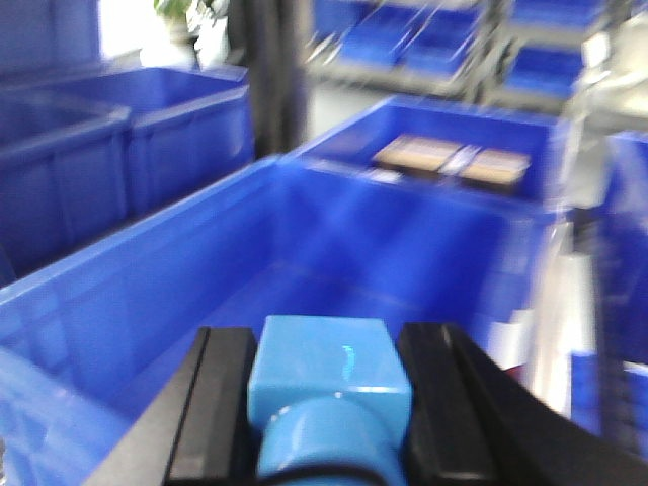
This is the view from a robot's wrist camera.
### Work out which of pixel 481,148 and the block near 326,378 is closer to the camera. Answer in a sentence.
Checking pixel 481,148 against the block near 326,378, the one with less depth is the block near 326,378.

